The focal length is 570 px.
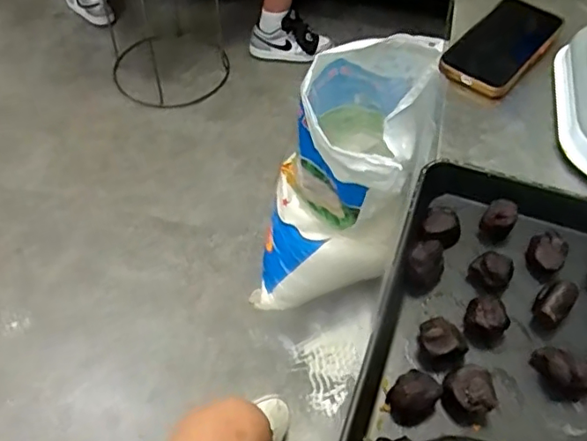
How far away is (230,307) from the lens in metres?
1.257

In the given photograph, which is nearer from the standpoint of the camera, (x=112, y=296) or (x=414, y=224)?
(x=414, y=224)

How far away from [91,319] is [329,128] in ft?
2.104

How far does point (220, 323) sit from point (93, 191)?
0.471 metres

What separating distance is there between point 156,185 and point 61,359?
1.568 feet

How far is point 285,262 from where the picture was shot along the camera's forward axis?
1.206 meters

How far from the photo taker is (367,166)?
80.0cm

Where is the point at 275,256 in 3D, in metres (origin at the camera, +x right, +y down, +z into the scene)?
(-0.039, 0.077, 1.216)

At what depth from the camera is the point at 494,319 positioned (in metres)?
0.390

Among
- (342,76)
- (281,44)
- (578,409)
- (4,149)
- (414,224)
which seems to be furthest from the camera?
(281,44)

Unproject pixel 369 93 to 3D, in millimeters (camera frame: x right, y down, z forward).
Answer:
(136, -227, 1008)

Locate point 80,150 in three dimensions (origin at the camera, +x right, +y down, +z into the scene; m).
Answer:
(-0.562, -0.185, 1.495)

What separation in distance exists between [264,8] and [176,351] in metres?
1.042

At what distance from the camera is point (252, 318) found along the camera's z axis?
1.245m

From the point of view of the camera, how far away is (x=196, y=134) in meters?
1.535

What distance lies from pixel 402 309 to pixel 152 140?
119.0cm

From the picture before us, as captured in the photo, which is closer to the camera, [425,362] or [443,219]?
[425,362]

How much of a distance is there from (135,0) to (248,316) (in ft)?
3.429

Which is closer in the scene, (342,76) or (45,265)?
(342,76)

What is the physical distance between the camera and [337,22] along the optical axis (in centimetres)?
166.8

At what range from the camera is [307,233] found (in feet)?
3.831

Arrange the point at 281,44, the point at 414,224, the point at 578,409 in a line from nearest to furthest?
the point at 578,409, the point at 414,224, the point at 281,44

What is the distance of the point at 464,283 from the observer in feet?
1.412
